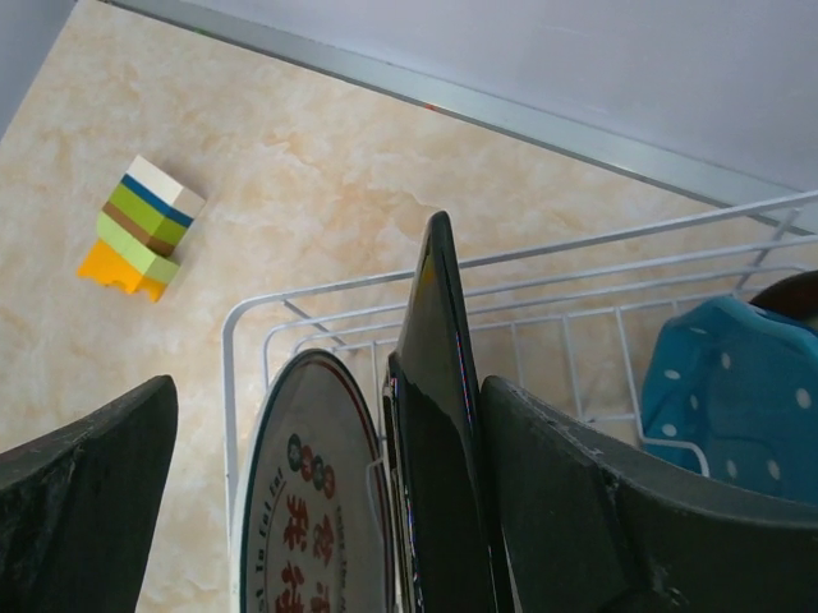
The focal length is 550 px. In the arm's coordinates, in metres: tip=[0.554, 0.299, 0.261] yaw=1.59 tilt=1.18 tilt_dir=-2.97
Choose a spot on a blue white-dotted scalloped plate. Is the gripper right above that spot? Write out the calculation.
Blue white-dotted scalloped plate: at (759, 392)
Where the gripper would land: (459, 434)
Error right in the image: about 0.134 m
Error up in the image: about 0.006 m
Image right, in the arm's axes = (cos(yaw), sin(yaw)) = (cos(1.59), sin(1.59)) = (-0.019, 1.000)
Image up, in the arm's axes = (-sin(yaw), cos(yaw)) = (-1.000, -0.019)
Move = error right * image right + error up * image up = 0.134 * (-0.019, 1.000) + 0.006 * (-1.000, -0.019) = (-0.009, 0.134) m
New position = tip + move = (0.554, 0.299) + (-0.009, 0.134) = (0.545, 0.433) m
Distance to move = sqrt((-0.009)^2 + 0.134^2) = 0.134 m
Lined up (within 0.02 m)? 0.134 >= 0.02, so no
